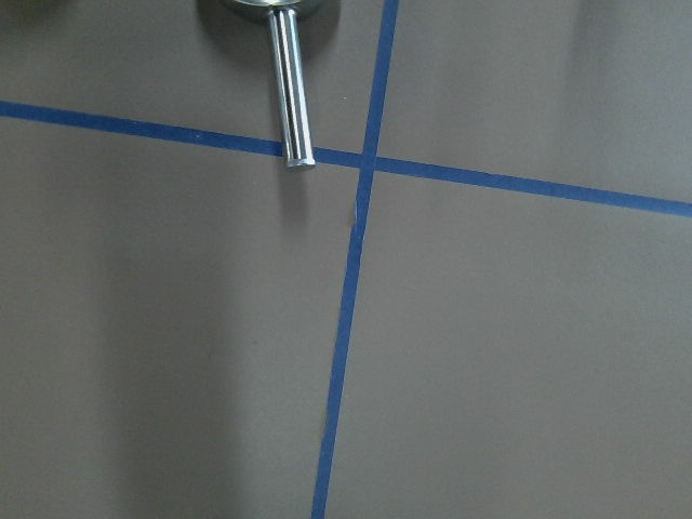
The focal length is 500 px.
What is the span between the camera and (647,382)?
0.383 metres

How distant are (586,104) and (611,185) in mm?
62

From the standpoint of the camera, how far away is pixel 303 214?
35.3 cm

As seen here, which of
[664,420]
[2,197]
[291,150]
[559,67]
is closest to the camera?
[291,150]

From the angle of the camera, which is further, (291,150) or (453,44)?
(453,44)

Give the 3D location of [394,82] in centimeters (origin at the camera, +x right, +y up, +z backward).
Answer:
(3.3, 12.3, -35.0)

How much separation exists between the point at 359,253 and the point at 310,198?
0.171 feet

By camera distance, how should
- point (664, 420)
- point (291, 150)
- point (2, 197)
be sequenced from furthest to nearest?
point (664, 420) → point (2, 197) → point (291, 150)

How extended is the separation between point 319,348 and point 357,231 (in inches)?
3.49

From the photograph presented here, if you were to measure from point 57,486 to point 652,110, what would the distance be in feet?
1.669

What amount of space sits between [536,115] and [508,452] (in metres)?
0.251

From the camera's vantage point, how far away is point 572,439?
38.2cm

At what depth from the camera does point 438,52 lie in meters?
0.351

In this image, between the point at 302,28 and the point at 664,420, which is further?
the point at 664,420

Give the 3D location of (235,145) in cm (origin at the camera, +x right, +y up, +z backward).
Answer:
(-7.7, 7.8, -34.5)

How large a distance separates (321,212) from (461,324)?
0.131 m

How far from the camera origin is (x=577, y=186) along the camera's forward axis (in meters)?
0.366

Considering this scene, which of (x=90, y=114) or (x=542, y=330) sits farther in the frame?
(x=542, y=330)

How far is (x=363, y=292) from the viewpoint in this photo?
0.361m

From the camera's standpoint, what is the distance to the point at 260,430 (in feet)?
1.191

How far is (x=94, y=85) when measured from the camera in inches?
13.20

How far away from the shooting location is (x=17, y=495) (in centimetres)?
35.3

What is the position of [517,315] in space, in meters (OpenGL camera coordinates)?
(0.126, -0.042, -0.371)
